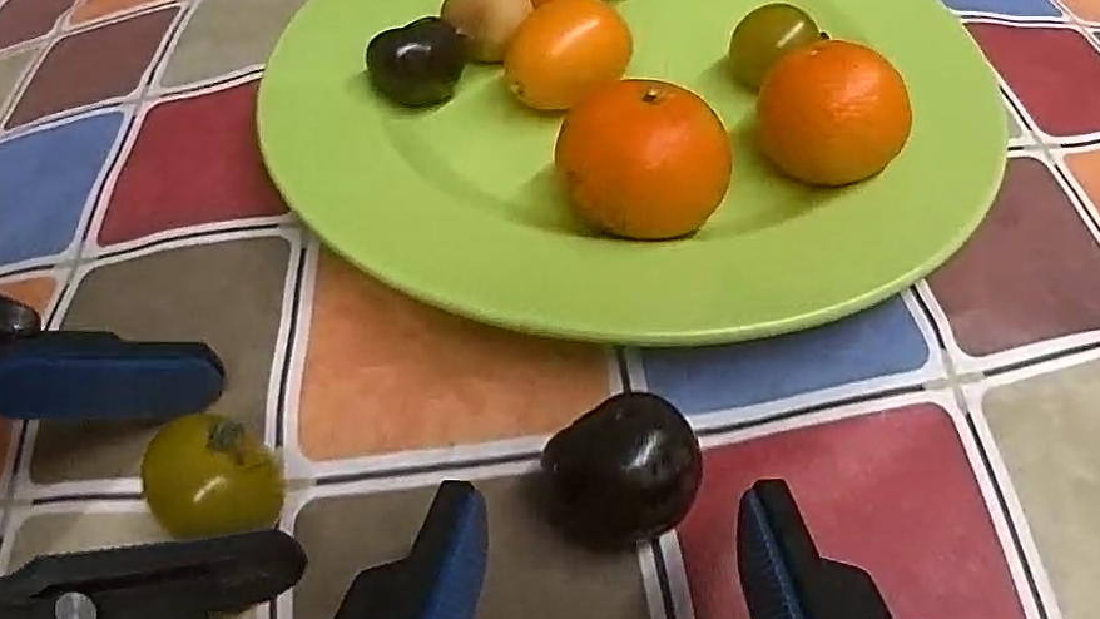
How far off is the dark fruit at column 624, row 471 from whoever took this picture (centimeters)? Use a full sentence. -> From the viewpoint of this photo, the dark fruit at column 624, row 471 is 13.1 cm away.
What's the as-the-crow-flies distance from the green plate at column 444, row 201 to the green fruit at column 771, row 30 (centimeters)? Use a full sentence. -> Taking depth into account, the green plate at column 444, row 201 and the green fruit at column 771, row 30 are 10.5 cm apart.
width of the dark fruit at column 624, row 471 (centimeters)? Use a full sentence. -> The width of the dark fruit at column 624, row 471 is 3.0 cm.
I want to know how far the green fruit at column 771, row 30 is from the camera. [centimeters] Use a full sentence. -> The distance between the lens and the green fruit at column 771, row 30 is 21.0 cm.
